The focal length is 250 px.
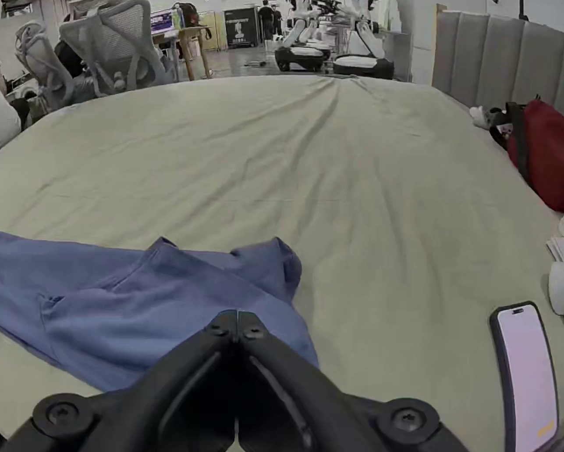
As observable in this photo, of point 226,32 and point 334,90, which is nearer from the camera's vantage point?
point 334,90

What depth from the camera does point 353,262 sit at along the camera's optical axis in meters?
0.244

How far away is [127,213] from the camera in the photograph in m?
0.285

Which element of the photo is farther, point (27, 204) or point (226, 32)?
point (226, 32)

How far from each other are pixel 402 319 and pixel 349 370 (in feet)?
0.222

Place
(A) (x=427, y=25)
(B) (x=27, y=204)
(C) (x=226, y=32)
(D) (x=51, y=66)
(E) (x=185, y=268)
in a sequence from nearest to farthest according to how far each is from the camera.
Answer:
(E) (x=185, y=268), (B) (x=27, y=204), (D) (x=51, y=66), (A) (x=427, y=25), (C) (x=226, y=32)

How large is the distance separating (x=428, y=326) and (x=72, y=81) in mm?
2083

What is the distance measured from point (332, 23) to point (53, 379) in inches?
164.34

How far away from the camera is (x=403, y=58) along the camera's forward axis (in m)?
2.448

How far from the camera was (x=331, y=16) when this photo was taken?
2656 millimetres

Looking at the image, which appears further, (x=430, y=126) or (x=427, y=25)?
(x=427, y=25)

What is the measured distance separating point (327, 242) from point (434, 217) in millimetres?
156

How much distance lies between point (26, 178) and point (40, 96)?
1.547 meters

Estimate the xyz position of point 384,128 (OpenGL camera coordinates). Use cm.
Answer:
(22.5, 19.9, -48.2)

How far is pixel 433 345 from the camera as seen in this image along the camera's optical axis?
17.9 cm

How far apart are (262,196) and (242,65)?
15.002ft

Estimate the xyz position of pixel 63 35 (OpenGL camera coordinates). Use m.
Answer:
(-1.089, 0.975, -0.663)

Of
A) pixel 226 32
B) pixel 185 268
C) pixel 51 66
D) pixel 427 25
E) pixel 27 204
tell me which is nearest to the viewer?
pixel 185 268

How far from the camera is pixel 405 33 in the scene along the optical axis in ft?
7.345

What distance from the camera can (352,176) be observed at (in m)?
0.351

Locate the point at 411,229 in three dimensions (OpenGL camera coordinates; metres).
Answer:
(0.155, -0.006, -0.276)

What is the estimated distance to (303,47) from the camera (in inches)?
118.28

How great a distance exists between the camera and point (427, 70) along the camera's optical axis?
226.4 cm
